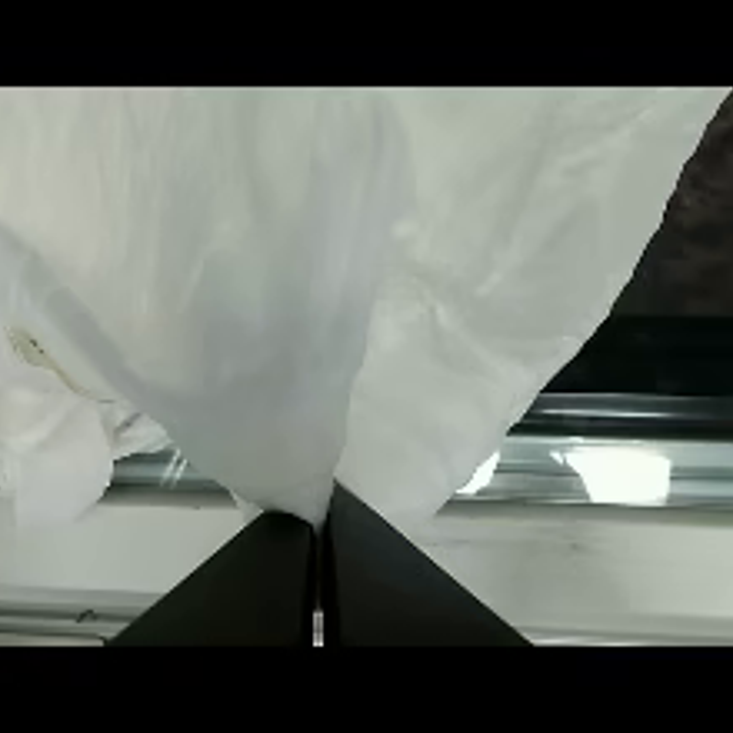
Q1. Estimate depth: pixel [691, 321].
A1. About 36.9cm from the camera.

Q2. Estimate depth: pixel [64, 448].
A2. About 34.9cm from the camera.

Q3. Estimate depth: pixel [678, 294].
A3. About 36.4cm from the camera.

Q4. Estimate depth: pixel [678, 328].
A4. About 37.1cm from the camera.

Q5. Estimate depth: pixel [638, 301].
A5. About 36.7cm from the camera.

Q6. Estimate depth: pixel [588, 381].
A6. About 38.4cm from the camera.

